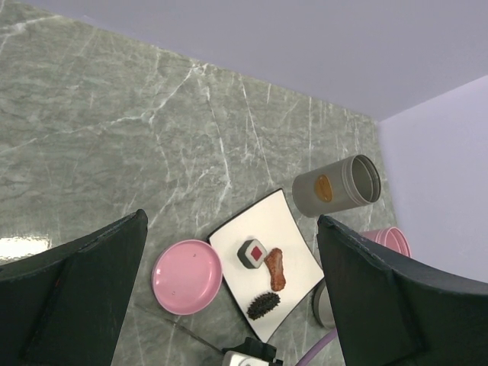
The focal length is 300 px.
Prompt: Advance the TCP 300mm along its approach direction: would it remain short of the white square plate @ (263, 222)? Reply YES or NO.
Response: NO.

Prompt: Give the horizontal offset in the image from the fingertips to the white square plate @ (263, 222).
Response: Right: 1.7in.

